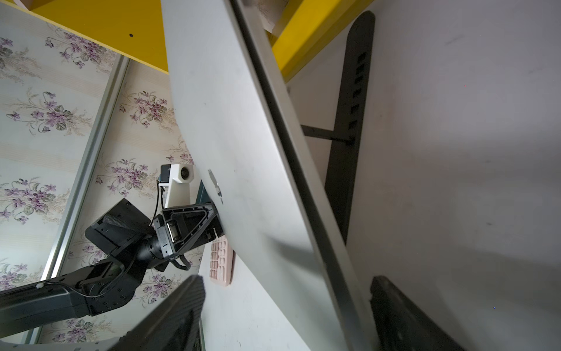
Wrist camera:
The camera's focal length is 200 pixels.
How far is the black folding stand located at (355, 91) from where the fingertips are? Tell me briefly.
Distance is 14.7 centimeters.
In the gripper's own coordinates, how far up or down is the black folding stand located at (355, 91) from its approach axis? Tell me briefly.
Go 7.3 centimeters up.
